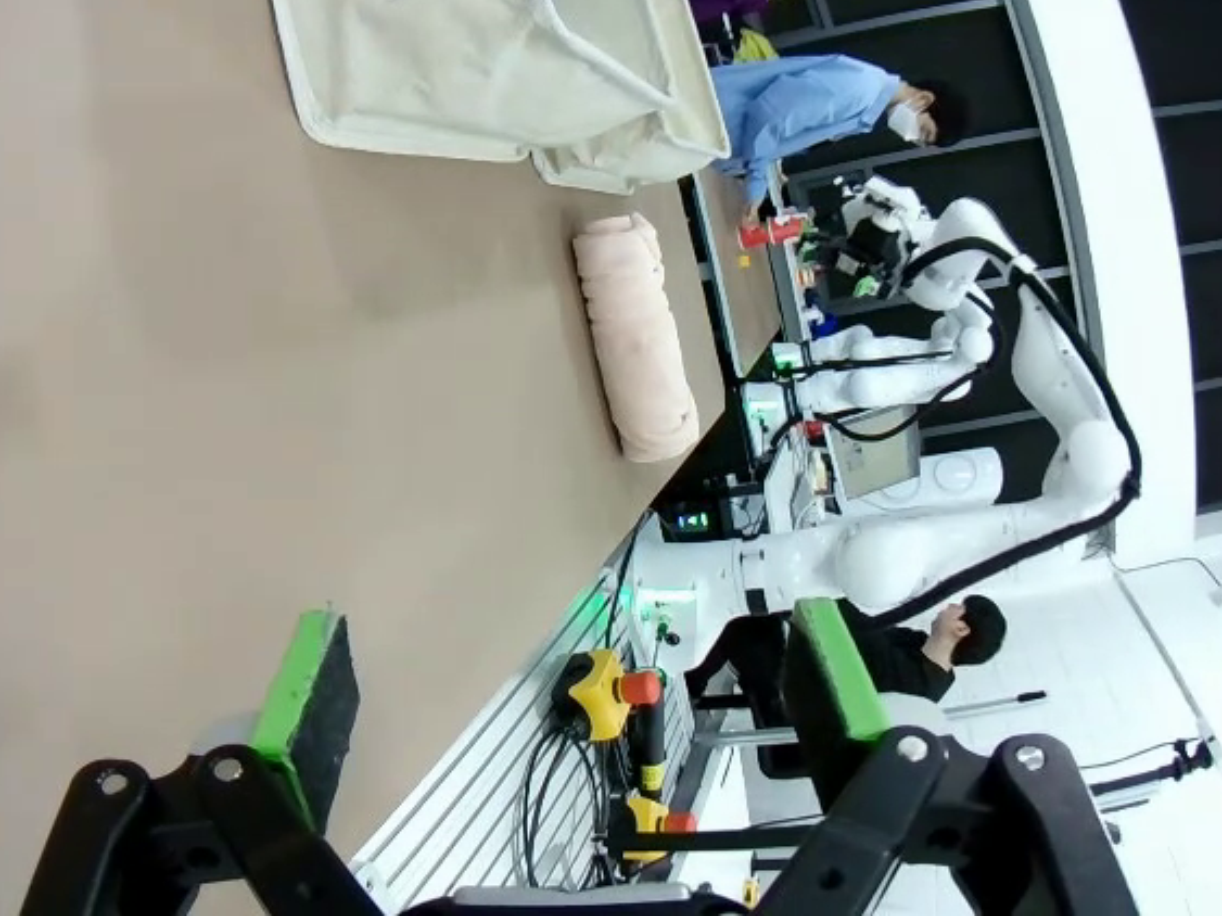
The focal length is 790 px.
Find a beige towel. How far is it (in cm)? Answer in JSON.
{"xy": [615, 248], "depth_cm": 65.3}
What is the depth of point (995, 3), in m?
3.384
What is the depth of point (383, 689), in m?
0.352
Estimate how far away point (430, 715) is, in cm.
38.2
